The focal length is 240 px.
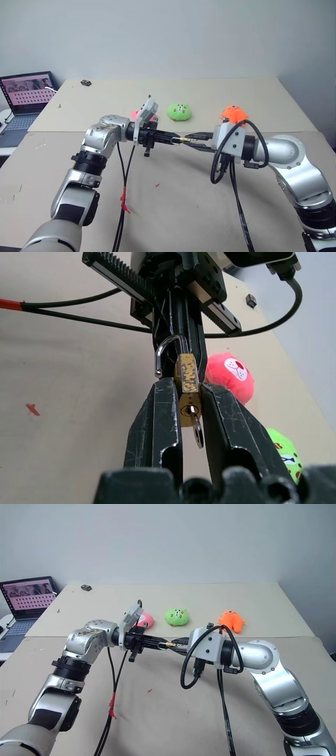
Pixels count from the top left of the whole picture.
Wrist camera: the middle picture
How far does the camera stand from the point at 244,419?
0.07 metres

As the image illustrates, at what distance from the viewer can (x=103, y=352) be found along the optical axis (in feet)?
0.98

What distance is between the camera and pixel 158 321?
14.8 cm

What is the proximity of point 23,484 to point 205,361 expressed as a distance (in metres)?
0.17

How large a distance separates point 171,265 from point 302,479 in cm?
14.4

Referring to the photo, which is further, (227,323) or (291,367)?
(291,367)

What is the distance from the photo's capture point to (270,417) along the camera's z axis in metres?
0.42

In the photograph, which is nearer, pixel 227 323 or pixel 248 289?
pixel 227 323

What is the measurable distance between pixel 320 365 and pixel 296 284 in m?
0.47

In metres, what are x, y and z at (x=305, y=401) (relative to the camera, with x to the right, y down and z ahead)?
(0.308, 0.053, 0.526)

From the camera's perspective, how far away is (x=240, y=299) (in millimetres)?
687

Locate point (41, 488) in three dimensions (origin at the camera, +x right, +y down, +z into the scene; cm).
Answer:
(-10.1, 8.9, 19.0)

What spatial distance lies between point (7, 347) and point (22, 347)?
1.3 centimetres

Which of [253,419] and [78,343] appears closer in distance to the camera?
[253,419]

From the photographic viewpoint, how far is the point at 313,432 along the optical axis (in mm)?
467

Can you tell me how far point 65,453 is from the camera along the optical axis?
21.4cm

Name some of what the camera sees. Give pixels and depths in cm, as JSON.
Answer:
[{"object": "brass padlock", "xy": [187, 386], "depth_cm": 9.7}, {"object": "key", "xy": [196, 431], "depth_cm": 10.5}]

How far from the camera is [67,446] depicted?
0.714ft
